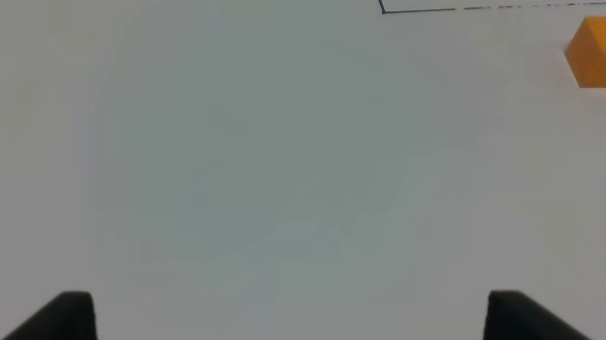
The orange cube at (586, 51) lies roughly 43.5 centimetres from the fingertips.
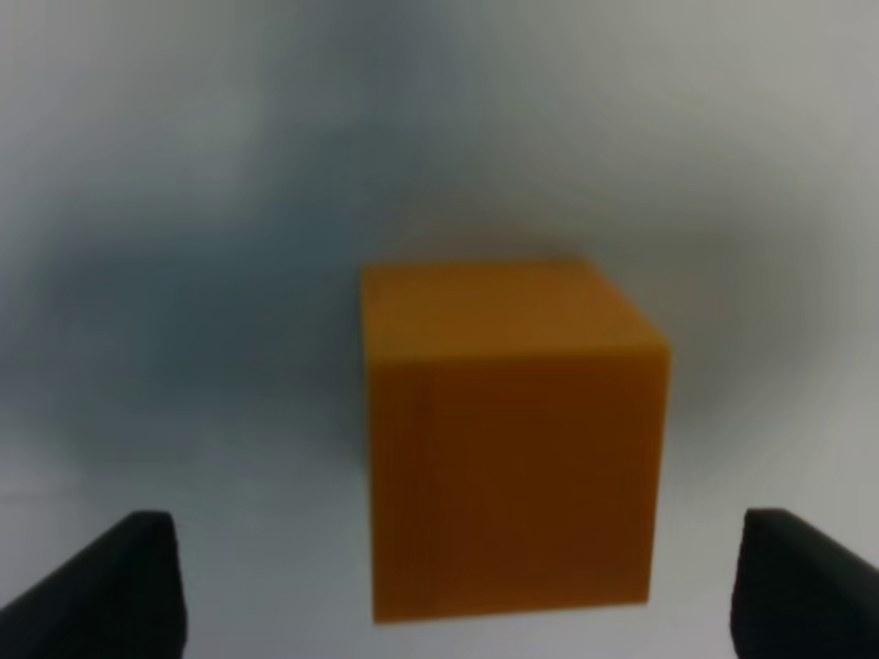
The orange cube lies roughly 3.1 centimetres from the fingertips.
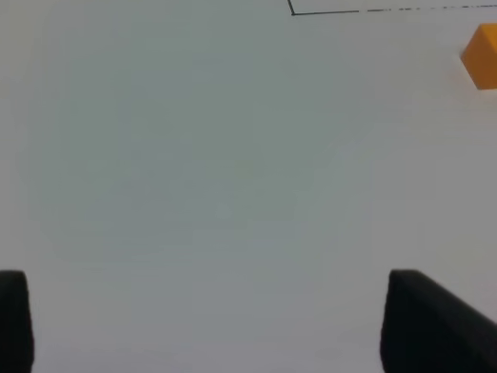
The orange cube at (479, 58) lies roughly 43.5 centimetres from the fingertips.
